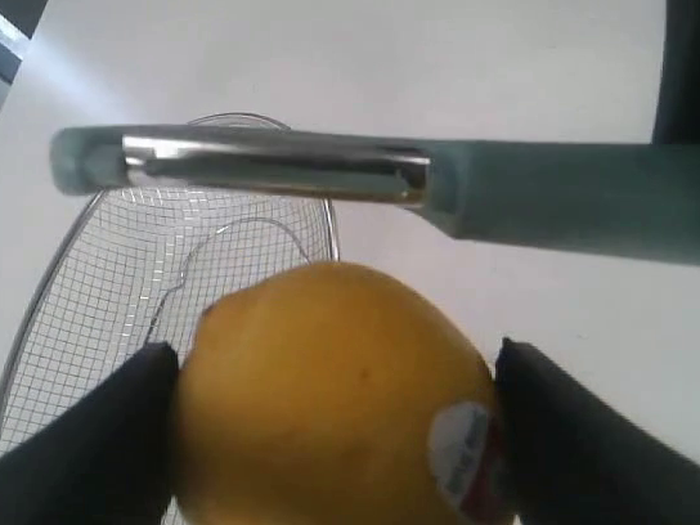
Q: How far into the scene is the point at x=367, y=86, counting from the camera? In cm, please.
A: 42.0
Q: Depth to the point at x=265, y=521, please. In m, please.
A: 0.096
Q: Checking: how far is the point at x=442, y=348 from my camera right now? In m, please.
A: 0.109
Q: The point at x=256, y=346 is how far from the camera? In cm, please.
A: 10.5
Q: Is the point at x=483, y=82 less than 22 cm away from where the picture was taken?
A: Nope.
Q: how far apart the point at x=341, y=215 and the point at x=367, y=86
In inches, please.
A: 3.9
